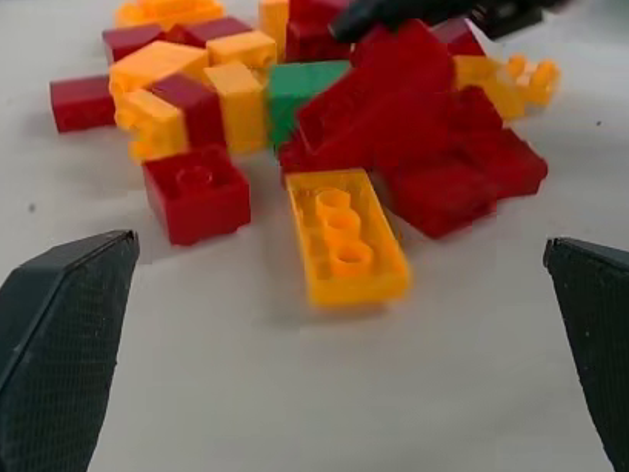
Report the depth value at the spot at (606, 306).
8.6 cm

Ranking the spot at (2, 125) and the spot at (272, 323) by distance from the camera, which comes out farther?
the spot at (2, 125)

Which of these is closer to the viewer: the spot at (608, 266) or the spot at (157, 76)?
the spot at (608, 266)

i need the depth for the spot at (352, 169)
26.3 cm

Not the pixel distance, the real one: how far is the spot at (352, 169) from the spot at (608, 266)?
17.9 cm

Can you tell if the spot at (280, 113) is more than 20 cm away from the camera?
yes

